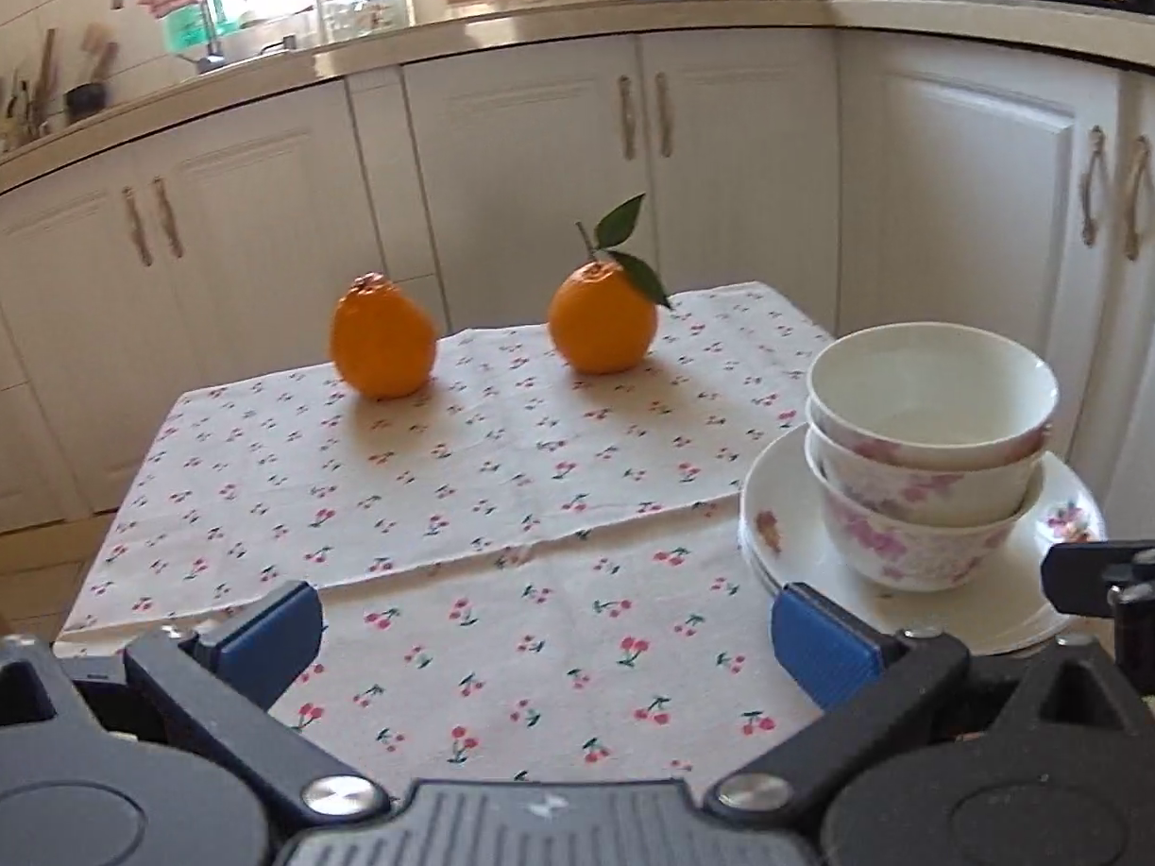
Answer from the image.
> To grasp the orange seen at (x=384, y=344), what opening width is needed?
roughly 0.087 m
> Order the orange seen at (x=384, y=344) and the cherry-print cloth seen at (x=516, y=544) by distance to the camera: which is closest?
the cherry-print cloth
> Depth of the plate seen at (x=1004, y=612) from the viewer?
roughly 0.262 m
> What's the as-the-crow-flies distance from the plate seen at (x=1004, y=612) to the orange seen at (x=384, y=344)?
roughly 0.426 m
